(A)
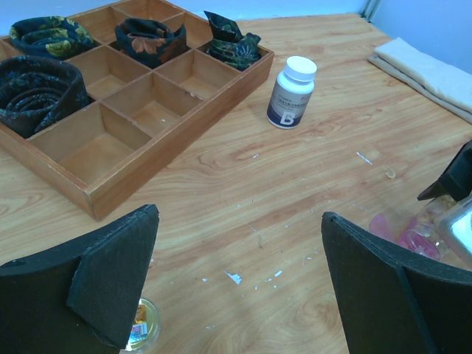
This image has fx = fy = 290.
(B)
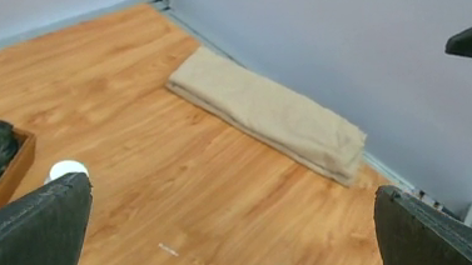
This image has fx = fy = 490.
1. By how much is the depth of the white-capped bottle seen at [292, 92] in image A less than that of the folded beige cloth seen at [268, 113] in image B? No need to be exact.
0.44 m
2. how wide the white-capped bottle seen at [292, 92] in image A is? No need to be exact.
0.05 m
